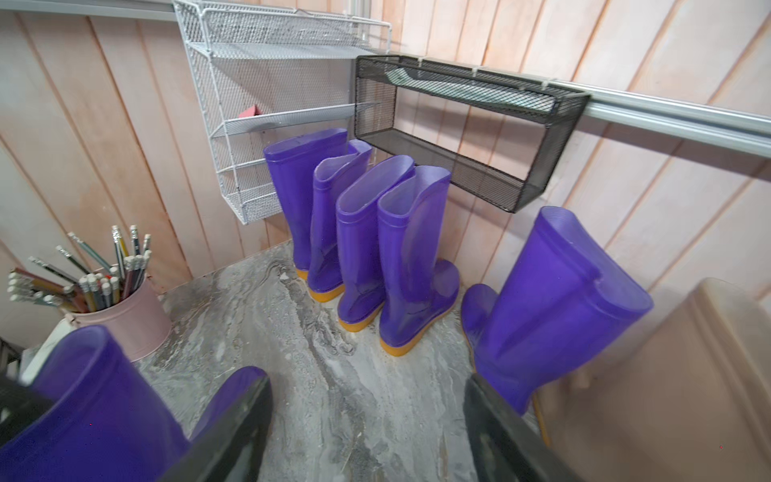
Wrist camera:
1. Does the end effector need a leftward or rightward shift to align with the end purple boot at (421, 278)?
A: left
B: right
B
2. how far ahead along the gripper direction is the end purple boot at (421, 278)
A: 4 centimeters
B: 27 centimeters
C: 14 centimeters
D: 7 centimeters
B
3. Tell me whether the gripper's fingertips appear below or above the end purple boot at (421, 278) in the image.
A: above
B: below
B
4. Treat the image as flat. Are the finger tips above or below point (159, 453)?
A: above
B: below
A
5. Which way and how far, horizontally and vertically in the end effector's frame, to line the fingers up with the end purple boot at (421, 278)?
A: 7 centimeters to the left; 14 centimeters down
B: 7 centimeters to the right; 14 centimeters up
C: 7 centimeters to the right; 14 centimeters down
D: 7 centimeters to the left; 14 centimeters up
C
